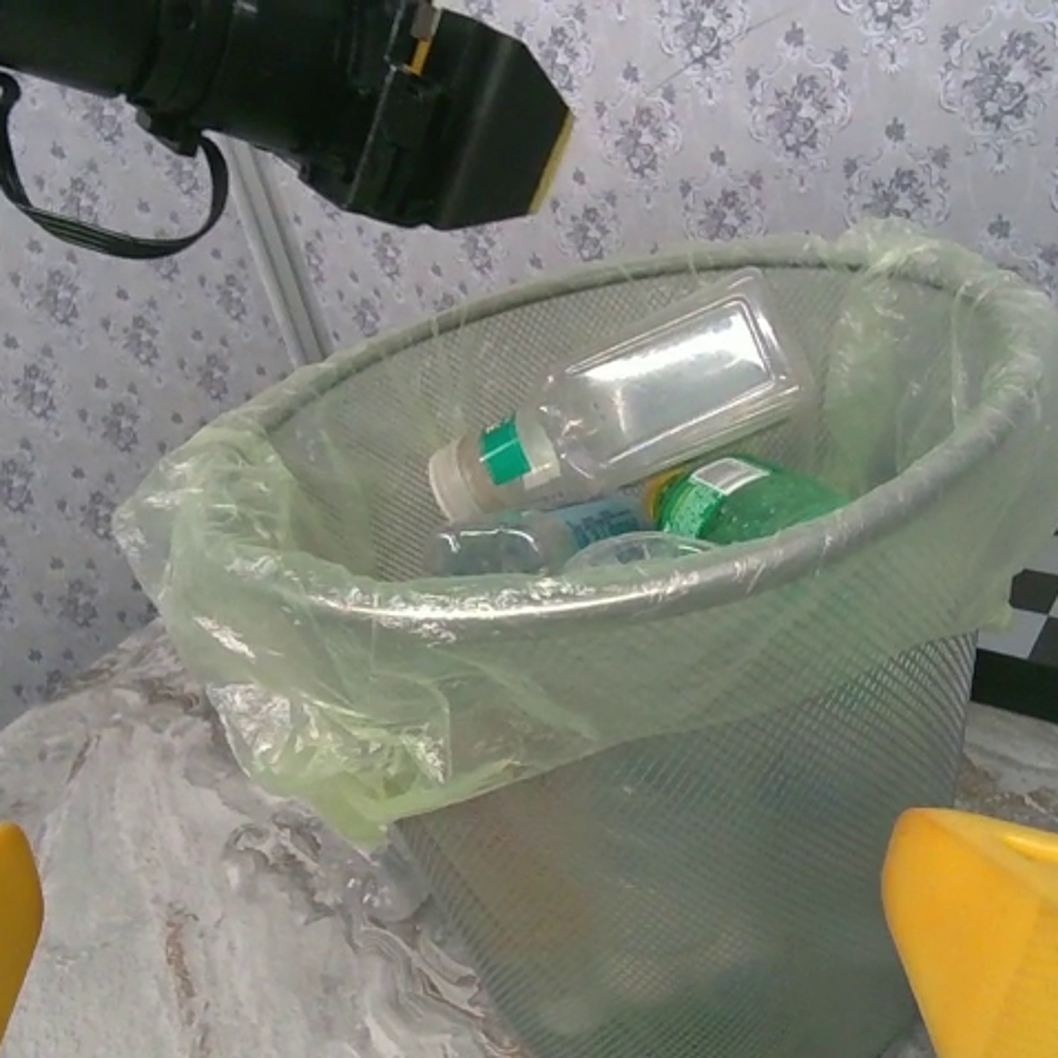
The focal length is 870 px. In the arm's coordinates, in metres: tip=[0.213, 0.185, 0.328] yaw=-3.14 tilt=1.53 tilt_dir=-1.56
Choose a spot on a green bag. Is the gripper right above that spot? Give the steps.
Green bag: pixel (297, 667)
Where the gripper would land: below the picture
Error right in the picture ~ -0.058 m
Error up in the picture ~ 0.121 m
Picture right, in the arm's axes = (cos(yaw), sin(yaw)) = (cos(-3.14), sin(-3.14)) = (-1.000, -0.002)
Picture up, in the arm's axes = (-sin(yaw), cos(yaw)) = (0.002, -1.000)
Move = error right * picture right + error up * picture up = -0.058 * (-1.000, -0.002) + 0.121 * (0.002, -1.000) = (0.058, -0.121) m
Target = tip + move = (0.213, 0.185) + (0.058, -0.121) = (0.271, 0.064) m
Distance to move = sqrt(0.058**2 + (-0.121)**2) = 0.134 m
Lined up (within 0.02 m)? 0.134 >= 0.02, so no
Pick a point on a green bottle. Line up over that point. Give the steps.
Green bottle: pixel (749, 499)
Where the gripper would land: below the picture
Error right in the picture ~ 0.083 m
Error up in the picture ~ 0.198 m
Picture right, in the arm's axes = (cos(yaw), sin(yaw)) = (cos(-3.14), sin(-3.14)) = (-1.000, -0.002)
Picture up, in the arm's axes = (-sin(yaw), cos(yaw)) = (0.002, -1.000)
Move = error right * picture right + error up * picture up = 0.083 * (-1.000, -0.002) + 0.198 * (0.002, -1.000) = (-0.083, -0.198) m
Target = tip + move = (0.213, 0.185) + (-0.083, -0.198) = (0.130, -0.013) m
Distance to move = sqrt((-0.083)**2 + (-0.198)**2) = 0.215 m
Lined up to begin with (within 0.02 m)? 0.215 >= 0.02, so no
